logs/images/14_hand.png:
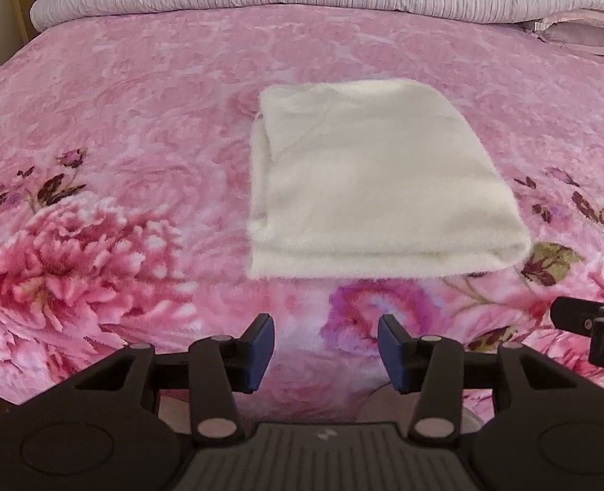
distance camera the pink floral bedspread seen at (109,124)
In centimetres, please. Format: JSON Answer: {"answer_cm": 45.2}
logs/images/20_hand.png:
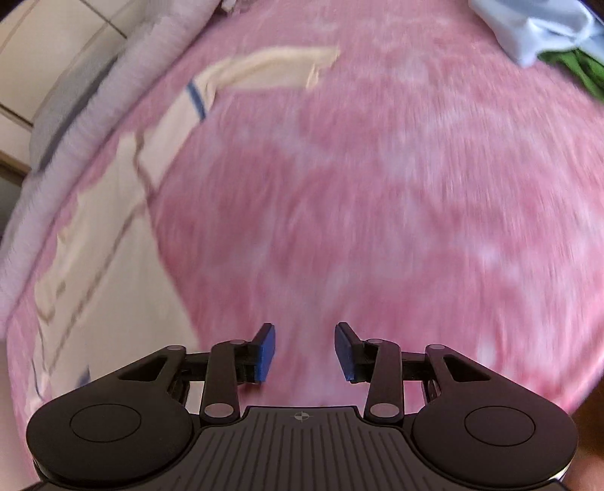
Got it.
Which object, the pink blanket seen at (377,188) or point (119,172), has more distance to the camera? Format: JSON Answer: {"answer": "point (119,172)"}
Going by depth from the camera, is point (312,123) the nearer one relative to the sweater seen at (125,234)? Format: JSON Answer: {"answer": true}
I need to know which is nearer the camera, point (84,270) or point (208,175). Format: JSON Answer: {"answer": "point (208,175)"}
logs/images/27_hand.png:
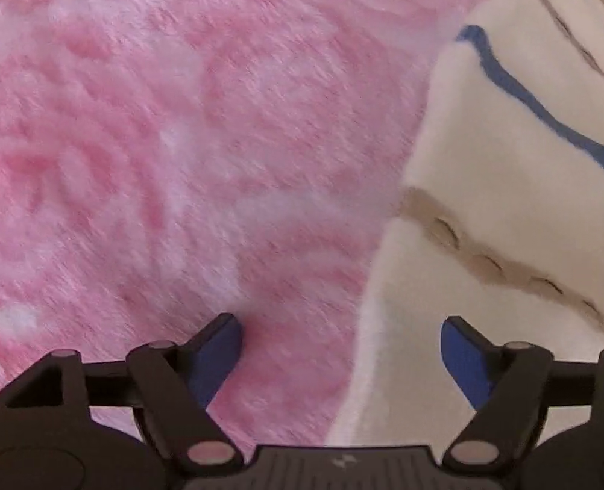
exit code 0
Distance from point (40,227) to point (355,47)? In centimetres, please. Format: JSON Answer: {"answer_cm": 16.7}
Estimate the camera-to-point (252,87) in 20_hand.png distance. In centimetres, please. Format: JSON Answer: {"answer_cm": 31.9}
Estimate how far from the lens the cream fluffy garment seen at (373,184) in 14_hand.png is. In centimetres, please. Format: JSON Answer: {"answer_cm": 27.5}
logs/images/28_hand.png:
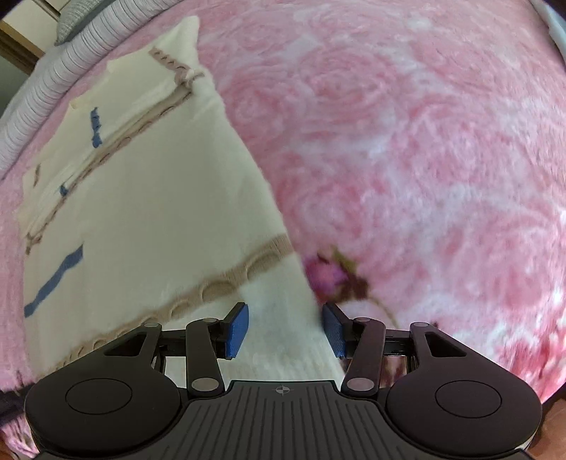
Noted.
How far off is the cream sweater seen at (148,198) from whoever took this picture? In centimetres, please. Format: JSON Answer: {"answer_cm": 19.8}
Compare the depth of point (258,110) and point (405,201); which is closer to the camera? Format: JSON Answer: {"answer": "point (405,201)"}
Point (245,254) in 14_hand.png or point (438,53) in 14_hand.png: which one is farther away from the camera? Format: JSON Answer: {"answer": "point (438,53) in 14_hand.png"}
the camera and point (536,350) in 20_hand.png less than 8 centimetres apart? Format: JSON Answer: {"answer": false}
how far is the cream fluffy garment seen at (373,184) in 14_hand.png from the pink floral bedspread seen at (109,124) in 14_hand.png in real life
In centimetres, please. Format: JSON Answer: {"answer_cm": 39.0}
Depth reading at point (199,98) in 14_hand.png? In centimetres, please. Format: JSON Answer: {"answer_cm": 49.4}
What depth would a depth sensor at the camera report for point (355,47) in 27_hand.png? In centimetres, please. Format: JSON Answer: {"answer_cm": 21.0}
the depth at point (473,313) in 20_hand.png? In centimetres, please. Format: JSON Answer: {"answer_cm": 15.4}
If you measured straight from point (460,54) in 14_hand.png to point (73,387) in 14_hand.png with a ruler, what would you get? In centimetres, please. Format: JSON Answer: {"answer_cm": 83.2}
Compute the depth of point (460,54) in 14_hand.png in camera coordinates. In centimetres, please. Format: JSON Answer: {"answer_cm": 66.1}
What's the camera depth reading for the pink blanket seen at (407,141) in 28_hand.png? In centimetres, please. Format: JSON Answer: {"answer_cm": 17.8}
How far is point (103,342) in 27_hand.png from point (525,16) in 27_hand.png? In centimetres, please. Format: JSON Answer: {"answer_cm": 32.8}
